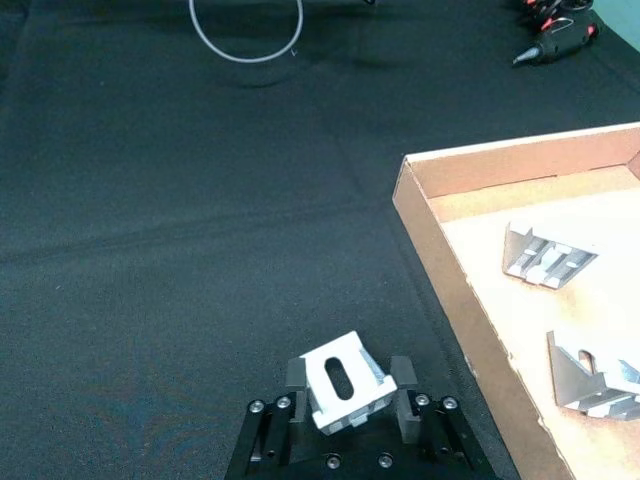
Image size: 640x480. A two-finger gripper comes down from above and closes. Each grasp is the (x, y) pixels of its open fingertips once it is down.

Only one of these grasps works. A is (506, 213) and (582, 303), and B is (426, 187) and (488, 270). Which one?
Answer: A

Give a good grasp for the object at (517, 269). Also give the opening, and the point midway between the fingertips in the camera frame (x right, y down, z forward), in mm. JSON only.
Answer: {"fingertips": [[486, 251], [585, 276]], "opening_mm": 57, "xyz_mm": [127, 14, 229]}

